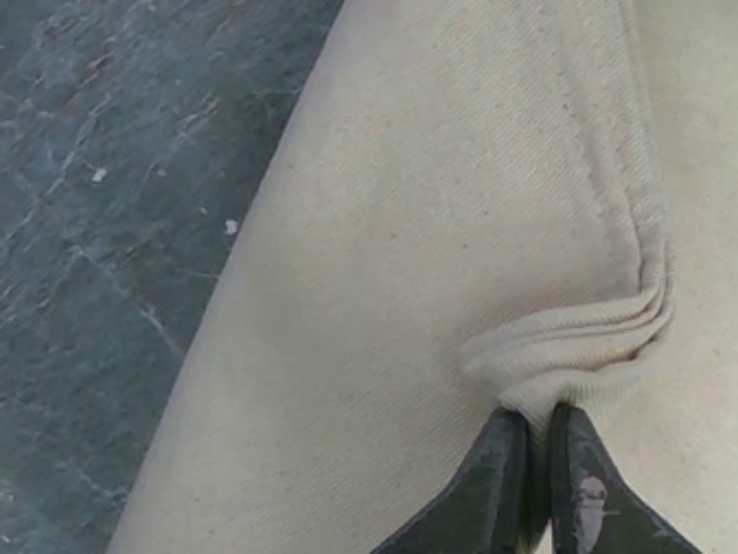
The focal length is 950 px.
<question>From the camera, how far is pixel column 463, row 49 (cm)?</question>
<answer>15.7 cm</answer>
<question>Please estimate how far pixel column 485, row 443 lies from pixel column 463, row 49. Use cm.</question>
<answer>6.8 cm</answer>
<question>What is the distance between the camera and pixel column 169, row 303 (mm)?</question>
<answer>193 mm</answer>
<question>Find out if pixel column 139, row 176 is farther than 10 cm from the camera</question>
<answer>yes</answer>
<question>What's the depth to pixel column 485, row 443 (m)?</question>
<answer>0.122 m</answer>
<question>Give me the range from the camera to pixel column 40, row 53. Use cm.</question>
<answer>19.3 cm</answer>
